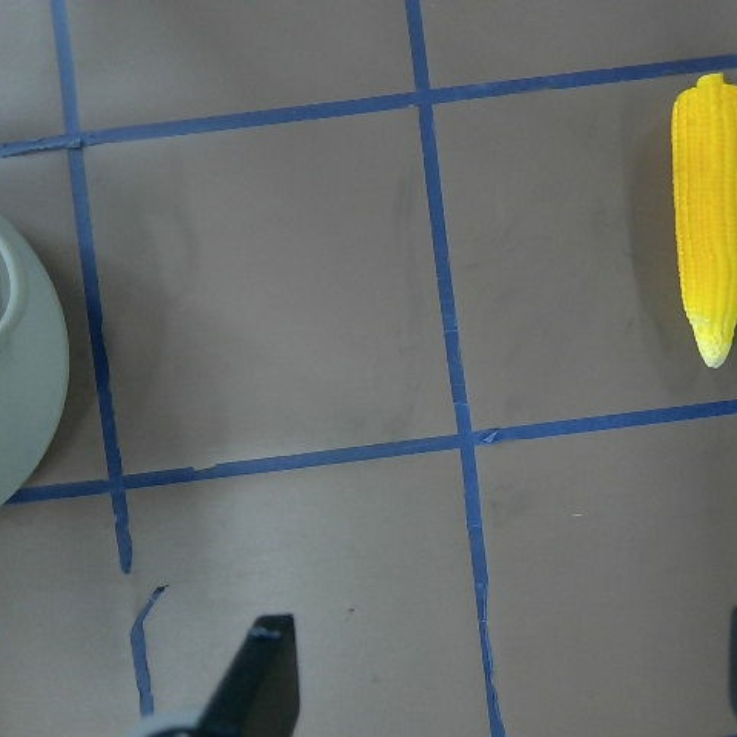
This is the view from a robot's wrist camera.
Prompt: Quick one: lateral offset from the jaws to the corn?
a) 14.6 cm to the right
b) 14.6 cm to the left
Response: a) 14.6 cm to the right

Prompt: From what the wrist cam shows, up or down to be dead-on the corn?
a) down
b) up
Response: b) up

